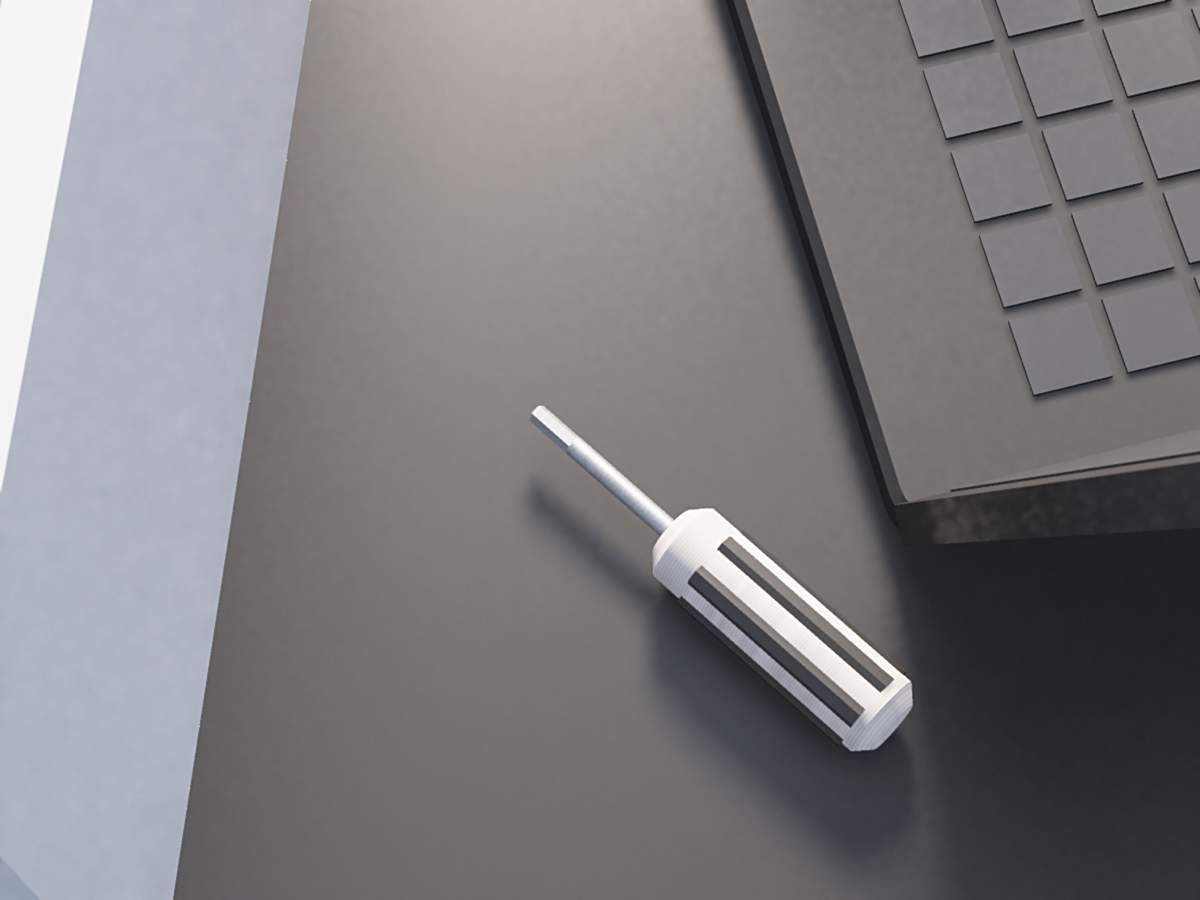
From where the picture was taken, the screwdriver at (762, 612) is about 19.7 inches away.
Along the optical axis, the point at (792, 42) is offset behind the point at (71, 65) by 7.1 inches.
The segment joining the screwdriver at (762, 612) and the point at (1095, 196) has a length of 4.4 inches.
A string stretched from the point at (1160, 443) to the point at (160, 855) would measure 7.4 inches.
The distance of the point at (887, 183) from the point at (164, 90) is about 6.6 inches.
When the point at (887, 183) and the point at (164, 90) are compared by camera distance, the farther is the point at (887, 183).
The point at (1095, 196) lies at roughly 21.1 inches from the camera.
